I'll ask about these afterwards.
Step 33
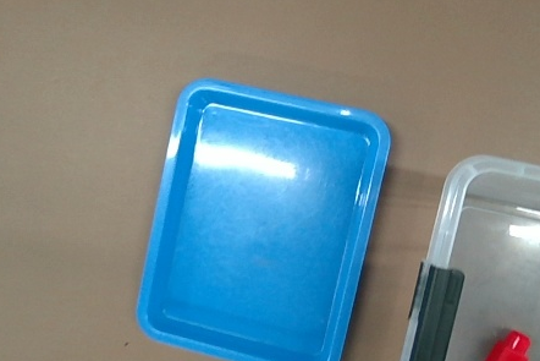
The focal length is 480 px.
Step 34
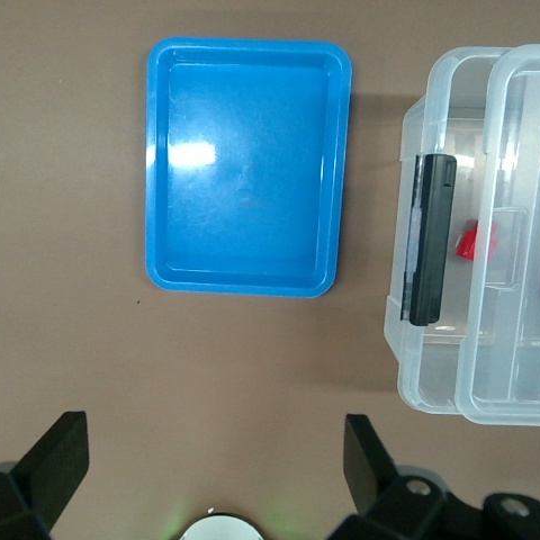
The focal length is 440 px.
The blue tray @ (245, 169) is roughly 27 cm across.
